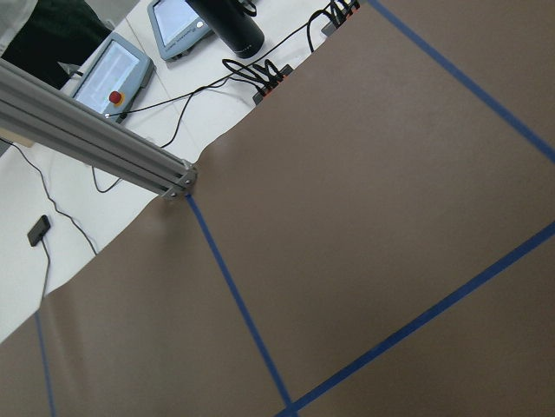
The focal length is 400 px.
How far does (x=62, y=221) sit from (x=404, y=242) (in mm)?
861

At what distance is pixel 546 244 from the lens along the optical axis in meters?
0.399

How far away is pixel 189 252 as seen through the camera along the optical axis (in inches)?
24.45

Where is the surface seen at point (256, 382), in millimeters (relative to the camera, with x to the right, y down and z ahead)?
(-27, 223, 509)

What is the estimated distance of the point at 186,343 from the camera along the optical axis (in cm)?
57.7

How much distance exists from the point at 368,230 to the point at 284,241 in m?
0.116

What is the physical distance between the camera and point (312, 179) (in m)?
0.550

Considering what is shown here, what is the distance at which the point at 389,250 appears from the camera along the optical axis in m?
0.473

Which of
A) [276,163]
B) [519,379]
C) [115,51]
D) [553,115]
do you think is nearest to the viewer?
[519,379]

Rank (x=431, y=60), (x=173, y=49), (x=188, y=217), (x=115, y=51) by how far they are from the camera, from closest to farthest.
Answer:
(x=431, y=60), (x=188, y=217), (x=173, y=49), (x=115, y=51)

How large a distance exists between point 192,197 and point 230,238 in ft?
0.360

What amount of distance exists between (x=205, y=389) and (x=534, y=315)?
1.328 ft

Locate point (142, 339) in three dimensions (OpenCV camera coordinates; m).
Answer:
(-0.209, 0.204, 0.619)

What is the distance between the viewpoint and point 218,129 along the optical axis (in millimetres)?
818

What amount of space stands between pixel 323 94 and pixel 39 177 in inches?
35.39

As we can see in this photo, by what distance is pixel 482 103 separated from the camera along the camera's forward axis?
467 mm

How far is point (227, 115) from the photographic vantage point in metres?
0.817

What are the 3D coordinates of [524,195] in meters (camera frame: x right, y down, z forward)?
(0.259, -0.012, 0.420)

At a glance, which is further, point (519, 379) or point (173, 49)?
point (173, 49)

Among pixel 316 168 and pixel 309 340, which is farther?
pixel 316 168

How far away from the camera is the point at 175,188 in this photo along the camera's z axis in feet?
2.124

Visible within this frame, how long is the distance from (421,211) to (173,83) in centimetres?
68.1

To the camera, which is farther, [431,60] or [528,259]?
[431,60]
